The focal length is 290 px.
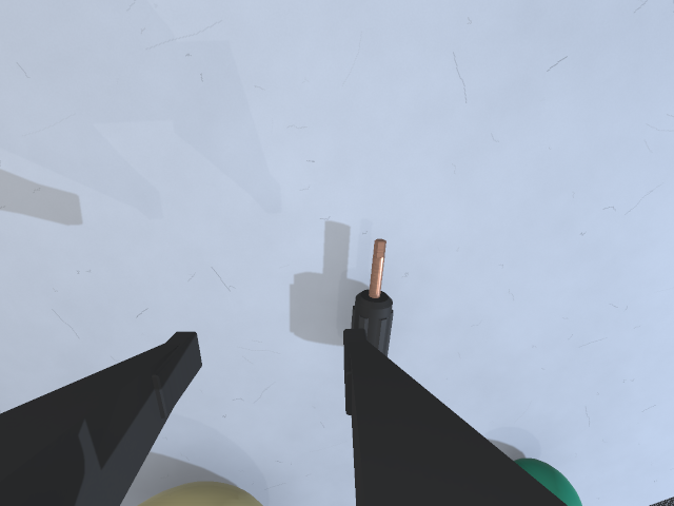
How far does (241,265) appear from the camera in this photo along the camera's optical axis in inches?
7.40

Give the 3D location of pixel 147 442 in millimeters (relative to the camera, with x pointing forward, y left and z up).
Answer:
(91, 60, -60)

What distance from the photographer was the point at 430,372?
0.224 m

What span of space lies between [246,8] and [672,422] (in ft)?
1.466

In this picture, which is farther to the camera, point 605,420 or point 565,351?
point 605,420

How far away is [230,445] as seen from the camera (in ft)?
0.794

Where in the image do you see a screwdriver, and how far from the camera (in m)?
[375, 305], 0.176 m

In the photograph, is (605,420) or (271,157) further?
(605,420)

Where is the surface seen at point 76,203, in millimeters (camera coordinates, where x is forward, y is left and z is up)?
(171, 154, 29)

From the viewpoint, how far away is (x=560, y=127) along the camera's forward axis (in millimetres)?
167

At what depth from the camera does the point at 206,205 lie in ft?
0.571

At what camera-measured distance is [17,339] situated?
20.0cm

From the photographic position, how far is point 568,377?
232mm

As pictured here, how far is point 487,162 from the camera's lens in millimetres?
172

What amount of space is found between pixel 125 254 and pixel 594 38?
29.4cm

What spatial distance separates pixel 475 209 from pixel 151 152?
195 millimetres

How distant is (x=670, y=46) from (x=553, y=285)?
0.472 ft

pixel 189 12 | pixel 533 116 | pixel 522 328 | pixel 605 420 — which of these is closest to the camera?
pixel 189 12
